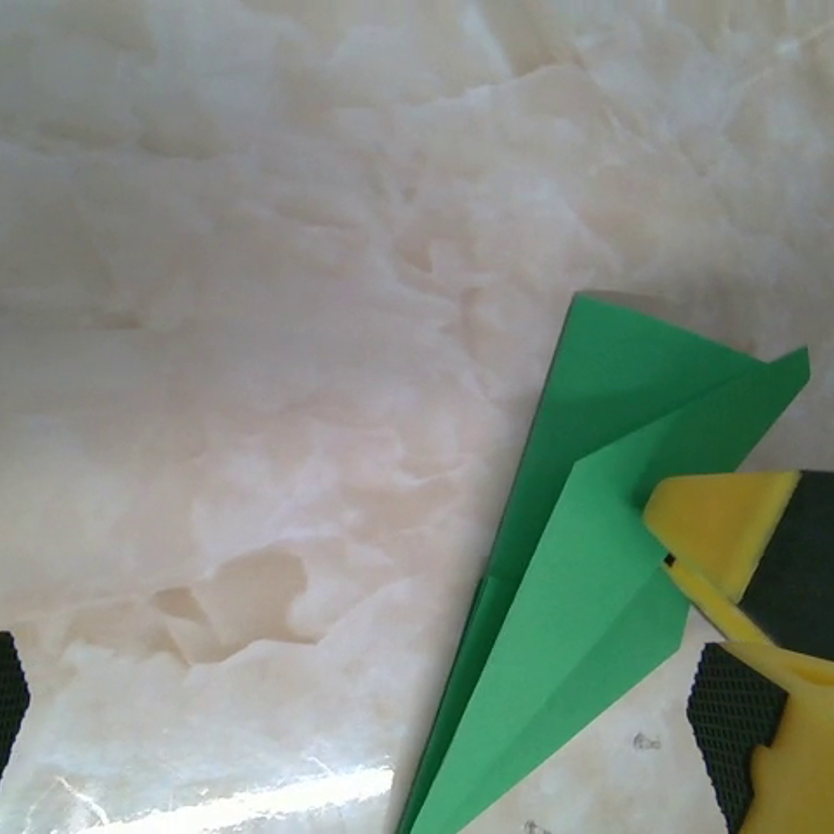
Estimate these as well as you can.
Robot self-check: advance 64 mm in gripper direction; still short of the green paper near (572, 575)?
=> Yes
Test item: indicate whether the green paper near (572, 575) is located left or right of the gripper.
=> Right
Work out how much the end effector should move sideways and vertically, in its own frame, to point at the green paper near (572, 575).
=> Right by 63 mm / down by 56 mm
